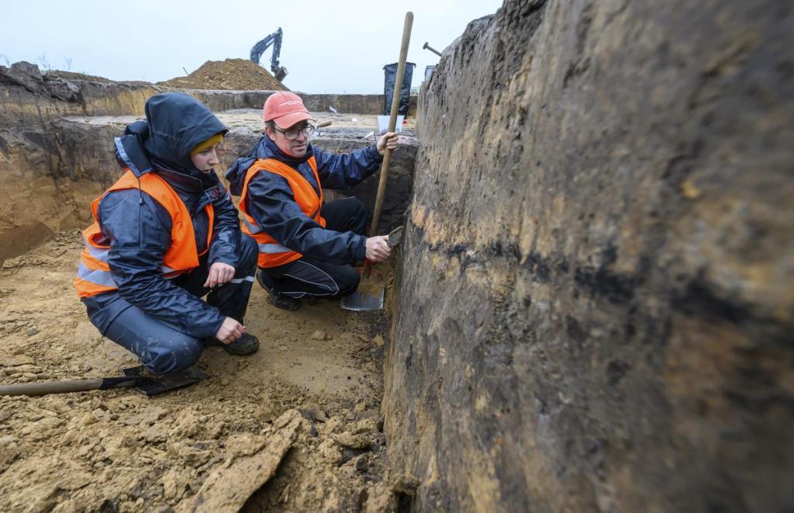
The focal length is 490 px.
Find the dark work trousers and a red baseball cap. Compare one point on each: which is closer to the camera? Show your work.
Dark work trousers: pixel (171, 340), depth ≈ 179.8 cm
Red baseball cap: pixel (285, 109), depth ≈ 209.3 cm
Depths: 179.8 < 209.3
Answer: dark work trousers
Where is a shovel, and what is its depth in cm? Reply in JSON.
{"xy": [364, 295], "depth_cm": 257.9}
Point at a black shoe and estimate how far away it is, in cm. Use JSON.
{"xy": [236, 344], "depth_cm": 205.5}
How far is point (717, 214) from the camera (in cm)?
68.3
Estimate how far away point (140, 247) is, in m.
1.697
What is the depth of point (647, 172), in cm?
74.3
